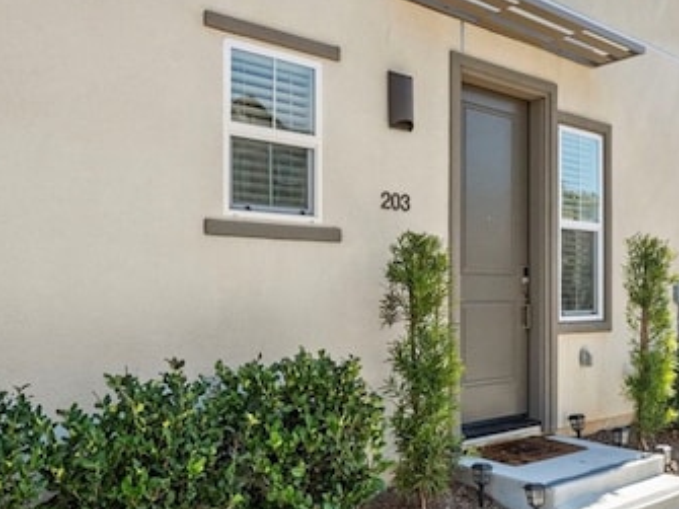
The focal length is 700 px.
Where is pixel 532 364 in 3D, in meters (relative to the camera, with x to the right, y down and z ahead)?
(1.66, 0.95, 5.87)

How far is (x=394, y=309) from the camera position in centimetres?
480

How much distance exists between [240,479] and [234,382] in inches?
20.3

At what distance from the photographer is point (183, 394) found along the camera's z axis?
3387 mm

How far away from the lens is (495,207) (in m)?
5.76

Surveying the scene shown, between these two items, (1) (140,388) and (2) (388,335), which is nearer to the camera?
(1) (140,388)

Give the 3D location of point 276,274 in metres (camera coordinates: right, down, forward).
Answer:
(-0.37, 0.13, 4.37)

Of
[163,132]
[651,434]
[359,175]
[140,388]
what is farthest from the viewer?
[651,434]

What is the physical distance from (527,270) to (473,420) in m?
1.38

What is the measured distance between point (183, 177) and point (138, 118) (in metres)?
0.38

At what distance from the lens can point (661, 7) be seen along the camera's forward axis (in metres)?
7.17

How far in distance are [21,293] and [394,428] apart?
2234mm

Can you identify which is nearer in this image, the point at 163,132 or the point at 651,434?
the point at 163,132

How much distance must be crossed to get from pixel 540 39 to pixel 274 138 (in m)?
2.63

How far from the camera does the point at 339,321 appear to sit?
4647 millimetres

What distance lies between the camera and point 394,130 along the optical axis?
496cm

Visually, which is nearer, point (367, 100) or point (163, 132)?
point (163, 132)

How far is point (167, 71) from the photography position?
4038 mm

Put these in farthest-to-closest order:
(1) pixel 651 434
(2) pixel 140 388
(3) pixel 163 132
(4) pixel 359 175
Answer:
(1) pixel 651 434 → (4) pixel 359 175 → (3) pixel 163 132 → (2) pixel 140 388

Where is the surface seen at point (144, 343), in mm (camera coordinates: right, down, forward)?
(-1030, 484, 3925)

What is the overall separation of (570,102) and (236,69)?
3300 millimetres

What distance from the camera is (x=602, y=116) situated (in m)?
6.47

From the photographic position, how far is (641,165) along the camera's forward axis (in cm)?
683
